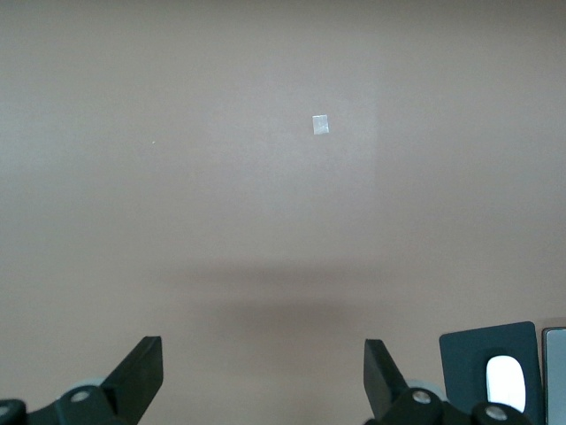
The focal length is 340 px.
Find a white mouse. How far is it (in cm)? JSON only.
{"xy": [507, 382], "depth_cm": 56.9}
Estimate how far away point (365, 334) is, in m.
0.585
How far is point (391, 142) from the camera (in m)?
0.557
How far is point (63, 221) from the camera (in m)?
0.582
